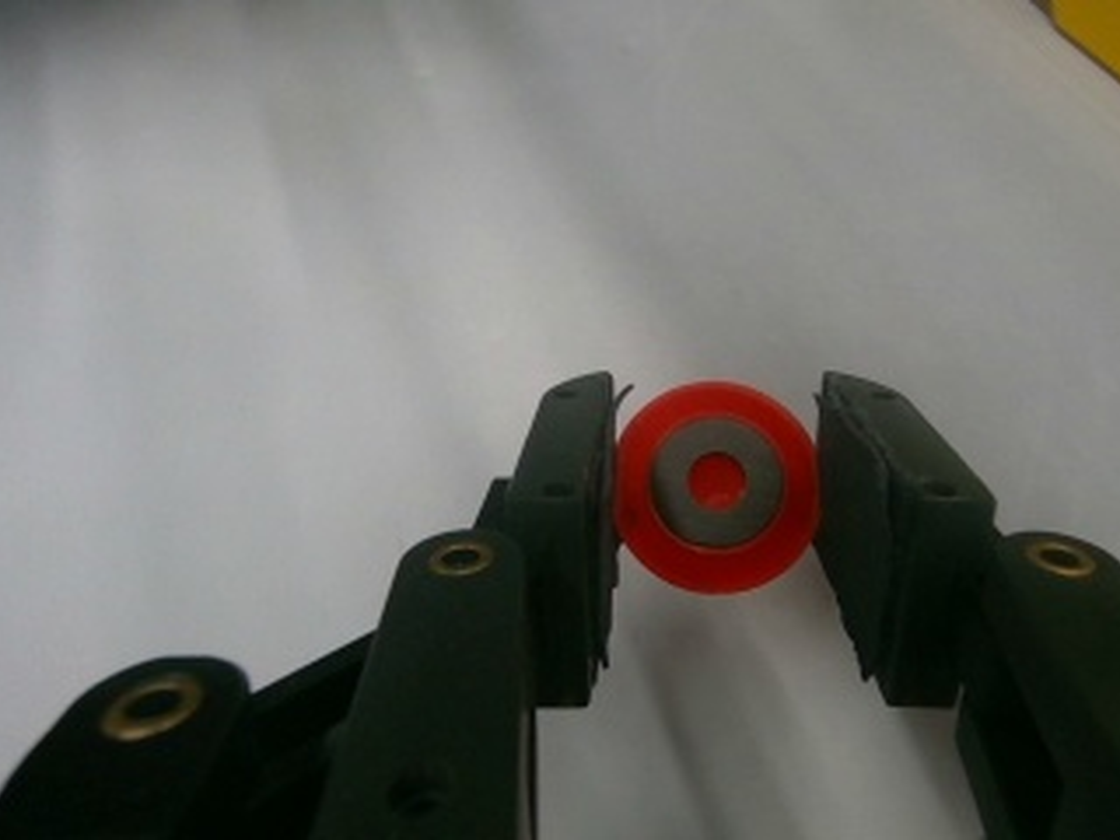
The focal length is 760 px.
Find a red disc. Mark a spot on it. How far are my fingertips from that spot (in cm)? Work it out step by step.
Where the fingertips would meet: at (717, 463), depth: about 11.2 cm
Red disc: at (712, 568), depth: about 8.7 cm
Ahead = object depth - fingertip depth = 8.7 - 11.2 = -2.5 cm
Right of the fingertips: about -0.3 cm
Down from the fingertips: about 1.0 cm
Total distance = sqrt(ahead^2 + right^2 + down^2) = sqrt((-2.5)^2 + (-0.3)^2 + 1.0^2) = 2.7 cm
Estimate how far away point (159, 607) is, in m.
0.127
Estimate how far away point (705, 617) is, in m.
0.127
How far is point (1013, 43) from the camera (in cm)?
20.6
